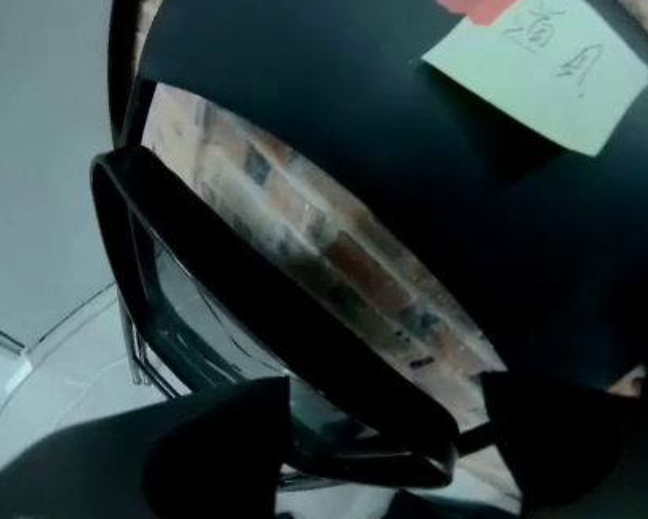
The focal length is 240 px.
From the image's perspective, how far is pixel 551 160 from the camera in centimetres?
10.0

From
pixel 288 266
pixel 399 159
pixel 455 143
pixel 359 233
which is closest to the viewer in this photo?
pixel 455 143

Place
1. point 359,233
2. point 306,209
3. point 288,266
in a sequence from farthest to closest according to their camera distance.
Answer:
point 288,266, point 306,209, point 359,233

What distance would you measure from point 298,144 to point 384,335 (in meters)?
0.233

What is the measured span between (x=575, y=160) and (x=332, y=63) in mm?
186

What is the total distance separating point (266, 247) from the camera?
1.120 ft

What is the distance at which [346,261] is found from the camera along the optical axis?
25.7 cm

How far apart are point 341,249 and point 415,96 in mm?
158

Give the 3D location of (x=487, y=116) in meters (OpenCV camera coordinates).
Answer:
(0.097, -0.092, 0.114)

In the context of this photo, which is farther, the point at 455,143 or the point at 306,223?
the point at 306,223

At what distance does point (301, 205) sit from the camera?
0.842 ft

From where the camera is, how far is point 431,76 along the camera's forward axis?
0.404 ft

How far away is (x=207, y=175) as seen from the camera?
34.9 cm

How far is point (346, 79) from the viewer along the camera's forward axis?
15.9cm

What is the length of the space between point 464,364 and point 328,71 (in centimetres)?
31.6

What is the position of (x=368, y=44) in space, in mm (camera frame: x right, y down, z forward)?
(23, -153, 135)

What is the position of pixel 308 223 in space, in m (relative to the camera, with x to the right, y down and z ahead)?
(-0.018, -0.039, 0.263)

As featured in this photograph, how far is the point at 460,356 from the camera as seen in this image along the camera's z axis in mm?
225

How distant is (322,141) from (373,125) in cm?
5.1

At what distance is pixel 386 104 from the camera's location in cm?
15.1

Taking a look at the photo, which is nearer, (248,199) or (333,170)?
(333,170)

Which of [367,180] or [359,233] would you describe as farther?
[359,233]

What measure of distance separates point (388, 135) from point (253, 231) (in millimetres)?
235
